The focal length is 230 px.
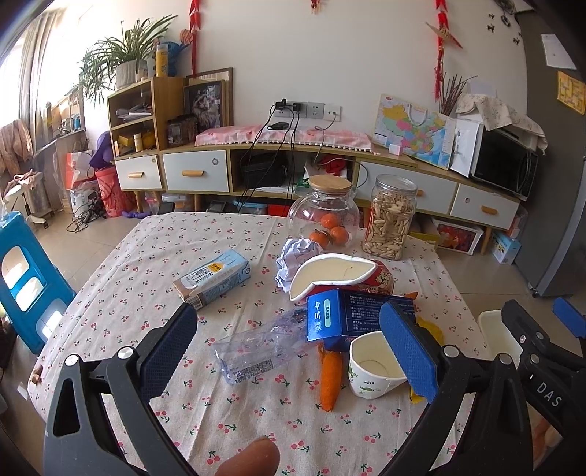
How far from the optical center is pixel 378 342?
19.8 cm

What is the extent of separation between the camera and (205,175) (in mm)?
968

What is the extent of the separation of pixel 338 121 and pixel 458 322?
3.386 ft

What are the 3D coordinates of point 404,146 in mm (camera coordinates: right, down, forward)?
(557, -463, 916)

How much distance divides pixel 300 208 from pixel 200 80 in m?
1.107

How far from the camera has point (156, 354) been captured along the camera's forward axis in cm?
6.5

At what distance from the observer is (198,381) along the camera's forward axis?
21.6cm

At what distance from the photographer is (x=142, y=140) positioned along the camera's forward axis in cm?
99.6

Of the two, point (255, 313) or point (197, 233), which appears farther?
point (197, 233)

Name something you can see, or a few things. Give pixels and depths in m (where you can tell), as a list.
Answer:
- red instant-noodle cup (341, 275): 0.228 m
- cherry-print tablecloth (147, 256): 0.406 m
- blue box (352, 319): 0.213 m
- paper cup (374, 366): 0.198 m
- milk carton (212, 280): 0.317 m
- crushed clear bottle (260, 348)

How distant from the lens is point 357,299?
0.758 feet

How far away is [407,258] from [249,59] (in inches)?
45.86

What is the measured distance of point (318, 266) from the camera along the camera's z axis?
25.7 cm

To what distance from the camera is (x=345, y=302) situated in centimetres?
22.6

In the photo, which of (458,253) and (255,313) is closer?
(255,313)

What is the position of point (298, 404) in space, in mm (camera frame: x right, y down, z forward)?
(11, 182, 205)

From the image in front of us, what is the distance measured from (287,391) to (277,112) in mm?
1143

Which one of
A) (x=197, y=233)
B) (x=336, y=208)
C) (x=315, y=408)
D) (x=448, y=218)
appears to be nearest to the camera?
(x=315, y=408)
